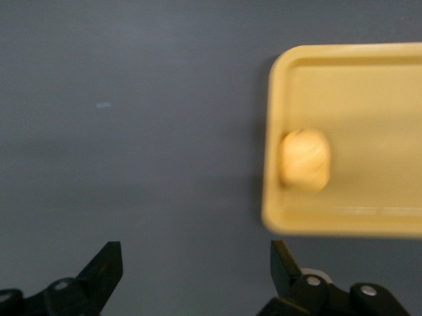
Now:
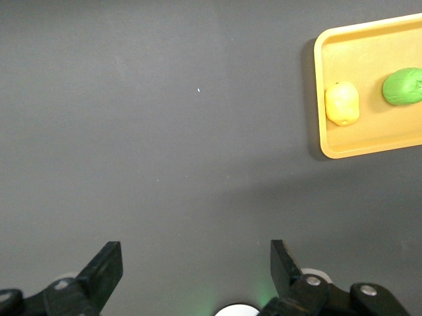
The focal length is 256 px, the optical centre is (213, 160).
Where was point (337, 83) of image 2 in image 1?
[302, 129]
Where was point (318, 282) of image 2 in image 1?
on the gripper
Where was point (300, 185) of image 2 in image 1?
[237, 248]
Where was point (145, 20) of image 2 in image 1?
out of view
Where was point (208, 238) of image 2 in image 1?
hidden
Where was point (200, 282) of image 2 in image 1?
out of view
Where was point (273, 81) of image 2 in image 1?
[212, 108]
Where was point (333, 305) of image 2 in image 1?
on the gripper
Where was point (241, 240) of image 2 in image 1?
[156, 297]
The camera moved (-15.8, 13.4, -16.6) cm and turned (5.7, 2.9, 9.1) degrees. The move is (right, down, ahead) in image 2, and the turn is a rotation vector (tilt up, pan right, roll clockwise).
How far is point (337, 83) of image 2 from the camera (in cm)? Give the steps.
Same point in image 1: (302, 129)
Lens distortion: small
With the camera's turn undone = (302, 129) rotated by (-5.7, -2.9, -9.1) degrees = (283, 142)
Disparity in y = 142 - 83 = 59 px
Pixels from centre = 142 - 160 = -18 px
Depth = (focal length * move down - pixels from centre * move ahead) / disparity = (256 * 13.4 - (-18) * (-16.6)) / 59 = (3430.4 - 298.8) / 59 = 3131.6 / 59 = 53.1 cm
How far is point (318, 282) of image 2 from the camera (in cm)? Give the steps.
Same point in image 1: it moves with the camera, so can't triangulate
Estimated depth ~ 10.3 cm
